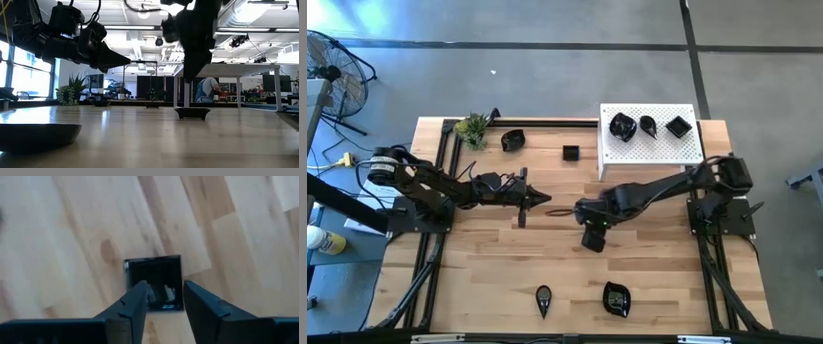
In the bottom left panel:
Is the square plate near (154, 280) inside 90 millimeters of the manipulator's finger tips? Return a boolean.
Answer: True
